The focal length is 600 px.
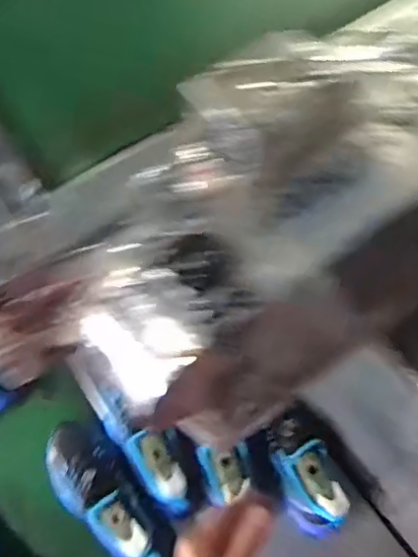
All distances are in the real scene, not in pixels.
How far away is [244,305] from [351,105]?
0.133m

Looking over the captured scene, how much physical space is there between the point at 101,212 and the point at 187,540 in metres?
0.346

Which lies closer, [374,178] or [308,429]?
[374,178]

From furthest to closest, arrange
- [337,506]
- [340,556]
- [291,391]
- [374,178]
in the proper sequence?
[340,556] → [337,506] → [291,391] → [374,178]

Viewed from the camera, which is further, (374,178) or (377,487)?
(377,487)

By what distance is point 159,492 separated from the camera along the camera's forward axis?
75.3 centimetres

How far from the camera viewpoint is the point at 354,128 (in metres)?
0.319

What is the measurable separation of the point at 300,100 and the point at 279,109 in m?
0.013

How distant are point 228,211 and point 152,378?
9.0 cm

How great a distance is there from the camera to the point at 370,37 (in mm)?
352

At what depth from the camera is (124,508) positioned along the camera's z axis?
76.6 cm

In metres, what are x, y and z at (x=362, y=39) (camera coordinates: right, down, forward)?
(0.093, -0.146, 0.351)

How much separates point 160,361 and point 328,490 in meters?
0.520

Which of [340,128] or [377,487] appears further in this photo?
[377,487]

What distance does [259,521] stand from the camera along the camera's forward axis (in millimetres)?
516

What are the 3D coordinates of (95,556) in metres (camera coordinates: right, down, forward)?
(-0.165, 0.408, 0.909)

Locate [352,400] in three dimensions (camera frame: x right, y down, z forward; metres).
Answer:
(0.168, 0.142, 0.693)

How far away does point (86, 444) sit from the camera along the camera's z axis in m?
0.862

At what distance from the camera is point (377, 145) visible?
314mm

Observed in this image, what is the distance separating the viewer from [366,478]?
0.784m

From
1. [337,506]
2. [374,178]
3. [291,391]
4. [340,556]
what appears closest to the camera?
[374,178]

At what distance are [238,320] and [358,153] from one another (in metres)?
0.113

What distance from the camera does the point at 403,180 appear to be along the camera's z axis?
0.991 feet
